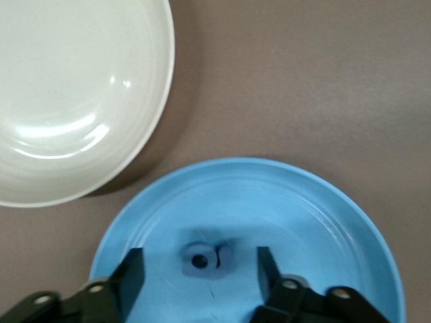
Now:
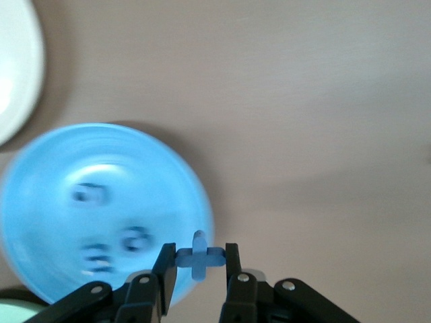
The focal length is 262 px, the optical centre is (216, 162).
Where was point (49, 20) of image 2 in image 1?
[174, 28]
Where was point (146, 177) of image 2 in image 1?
[291, 234]
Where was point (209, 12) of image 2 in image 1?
[383, 14]
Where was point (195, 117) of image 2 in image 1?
[359, 151]
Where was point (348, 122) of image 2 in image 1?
out of view
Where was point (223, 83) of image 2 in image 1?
[400, 106]
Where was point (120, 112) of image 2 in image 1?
[257, 144]
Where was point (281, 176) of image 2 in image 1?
out of view
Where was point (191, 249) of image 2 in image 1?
moved
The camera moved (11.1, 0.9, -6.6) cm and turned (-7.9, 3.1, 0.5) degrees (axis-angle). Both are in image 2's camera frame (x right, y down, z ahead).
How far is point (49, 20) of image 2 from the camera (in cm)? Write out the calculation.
Same point in image 1: (174, 28)
Lens distortion: small
With the camera's turn undone = (174, 28) rotated by (7.9, -3.1, -0.5) degrees = (153, -23)
Parallax in x = 153 - 49 = 104 px
Pixels from centre = 153 - 216 = -63 px
Depth = (focal length * move right - pixels from centre * move ahead) / parallax = (262 * 11.1 - (-63) * (-6.6)) / 104 = (2908.2 - 415.8) / 104 = 2492.4 / 104 = 24.0 cm
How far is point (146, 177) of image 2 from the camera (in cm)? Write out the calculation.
Same point in image 1: (291, 234)
Lens distortion: small
With the camera's turn undone = (291, 234) rotated by (7.9, -3.1, -0.5) degrees = (275, 195)
Parallax in x = 275 - 146 = 129 px
Pixels from centre = 275 - 216 = 59 px
Depth = (focal length * move right - pixels from centre * move ahead) / parallax = (262 * 11.1 - 59 * (-6.6)) / 129 = (2908.2 - (-389.4)) / 129 = 3297.6 / 129 = 25.6 cm
